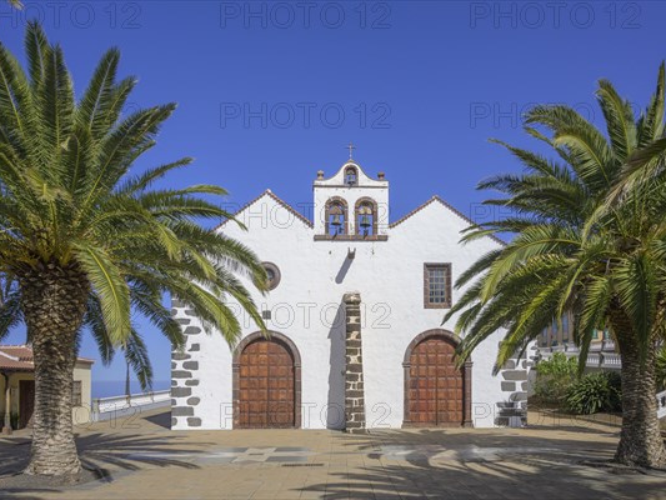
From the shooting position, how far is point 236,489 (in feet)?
39.7

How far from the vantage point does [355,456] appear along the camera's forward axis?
15971 millimetres

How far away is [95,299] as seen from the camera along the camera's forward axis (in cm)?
1605

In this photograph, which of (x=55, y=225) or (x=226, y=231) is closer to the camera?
(x=55, y=225)

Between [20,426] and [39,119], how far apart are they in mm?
15993

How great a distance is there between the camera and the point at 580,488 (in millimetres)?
11760

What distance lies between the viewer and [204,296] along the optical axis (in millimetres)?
13392

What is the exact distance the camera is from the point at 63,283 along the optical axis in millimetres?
12798

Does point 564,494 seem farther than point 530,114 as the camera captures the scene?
No

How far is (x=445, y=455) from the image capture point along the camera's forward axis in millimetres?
15968

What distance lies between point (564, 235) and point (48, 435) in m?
9.86

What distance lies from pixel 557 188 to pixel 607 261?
1.60 meters

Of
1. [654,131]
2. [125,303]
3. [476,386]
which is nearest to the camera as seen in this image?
[125,303]

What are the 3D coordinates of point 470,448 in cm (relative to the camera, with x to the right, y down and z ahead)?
(331, 478, 1722)

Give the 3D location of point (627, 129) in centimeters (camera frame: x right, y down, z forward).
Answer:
(533, -218, 1288)

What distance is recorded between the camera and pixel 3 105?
1217cm

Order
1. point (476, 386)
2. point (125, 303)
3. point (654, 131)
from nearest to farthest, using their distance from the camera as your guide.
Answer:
1. point (125, 303)
2. point (654, 131)
3. point (476, 386)

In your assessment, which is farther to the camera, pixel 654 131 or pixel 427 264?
pixel 427 264

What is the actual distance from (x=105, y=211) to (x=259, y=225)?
10.8 metres

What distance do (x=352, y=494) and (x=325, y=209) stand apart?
1253 cm

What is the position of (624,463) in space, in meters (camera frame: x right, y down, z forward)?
(5.50, 4.02, 13.44)

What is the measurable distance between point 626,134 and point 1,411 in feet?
68.0

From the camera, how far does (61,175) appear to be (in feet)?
39.5
